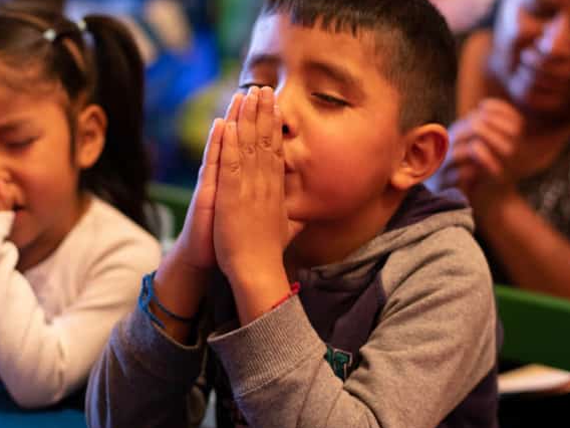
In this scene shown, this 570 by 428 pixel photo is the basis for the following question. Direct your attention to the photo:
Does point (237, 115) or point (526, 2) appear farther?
point (526, 2)

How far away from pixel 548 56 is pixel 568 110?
0.12 m

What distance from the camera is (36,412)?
1.00 meters

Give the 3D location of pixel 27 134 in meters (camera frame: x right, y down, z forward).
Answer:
(-0.28, -0.09, 1.12)

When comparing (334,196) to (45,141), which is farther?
(45,141)

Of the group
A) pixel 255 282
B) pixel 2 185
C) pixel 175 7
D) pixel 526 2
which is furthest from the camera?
pixel 175 7

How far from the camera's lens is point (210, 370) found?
1.02 metres

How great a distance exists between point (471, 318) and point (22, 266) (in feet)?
1.79

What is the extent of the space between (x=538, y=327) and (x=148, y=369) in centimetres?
47

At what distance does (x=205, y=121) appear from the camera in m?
3.52

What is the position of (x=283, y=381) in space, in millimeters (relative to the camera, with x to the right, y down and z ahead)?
(-1, 130, 793)

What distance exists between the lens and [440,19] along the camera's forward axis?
99cm

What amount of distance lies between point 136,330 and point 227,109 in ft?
0.68

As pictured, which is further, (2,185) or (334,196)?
(2,185)

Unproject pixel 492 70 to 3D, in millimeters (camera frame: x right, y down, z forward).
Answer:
(337, -233, 1633)

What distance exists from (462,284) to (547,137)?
0.75 metres

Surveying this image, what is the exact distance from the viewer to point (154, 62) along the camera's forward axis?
3.43 metres

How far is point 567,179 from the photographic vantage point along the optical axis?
1.51 meters

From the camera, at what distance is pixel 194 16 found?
380 centimetres

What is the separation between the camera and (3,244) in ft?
3.45

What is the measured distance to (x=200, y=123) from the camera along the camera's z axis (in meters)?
3.53

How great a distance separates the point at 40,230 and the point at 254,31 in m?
0.35

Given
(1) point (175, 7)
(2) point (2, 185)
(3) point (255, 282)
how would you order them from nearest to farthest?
(3) point (255, 282) < (2) point (2, 185) < (1) point (175, 7)
